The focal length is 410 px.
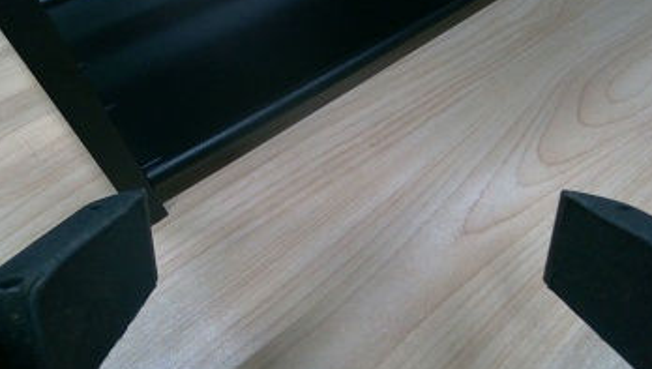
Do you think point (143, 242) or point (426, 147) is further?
point (426, 147)

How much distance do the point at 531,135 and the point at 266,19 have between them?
18.1 centimetres

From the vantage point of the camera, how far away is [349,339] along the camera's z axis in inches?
5.50

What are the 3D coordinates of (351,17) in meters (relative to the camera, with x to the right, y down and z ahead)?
(0.016, -0.110, 0.269)

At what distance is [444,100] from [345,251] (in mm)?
110

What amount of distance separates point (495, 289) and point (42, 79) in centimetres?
16.6

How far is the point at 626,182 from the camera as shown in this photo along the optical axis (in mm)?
180

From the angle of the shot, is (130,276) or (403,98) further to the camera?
(403,98)

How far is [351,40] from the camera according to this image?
0.250 metres

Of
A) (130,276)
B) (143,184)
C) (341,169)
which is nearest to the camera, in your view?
(130,276)

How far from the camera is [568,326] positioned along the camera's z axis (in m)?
0.140

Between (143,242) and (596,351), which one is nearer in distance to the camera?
(143,242)

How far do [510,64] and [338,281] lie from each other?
0.173m

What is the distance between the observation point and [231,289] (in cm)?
15.4

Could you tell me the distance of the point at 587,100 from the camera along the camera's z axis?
0.218 metres

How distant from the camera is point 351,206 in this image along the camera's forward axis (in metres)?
0.178

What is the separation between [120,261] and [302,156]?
129 mm

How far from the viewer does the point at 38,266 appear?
0.196 feet

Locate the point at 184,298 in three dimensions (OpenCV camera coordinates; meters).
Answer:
(-0.054, 0.043, 0.152)

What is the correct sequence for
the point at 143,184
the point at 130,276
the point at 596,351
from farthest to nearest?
the point at 143,184 → the point at 596,351 → the point at 130,276

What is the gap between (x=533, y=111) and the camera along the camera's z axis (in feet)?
0.702

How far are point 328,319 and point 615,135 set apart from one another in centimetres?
16.4

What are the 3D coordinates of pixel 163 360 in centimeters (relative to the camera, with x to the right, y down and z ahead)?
(-5.6, 6.0, 13.6)
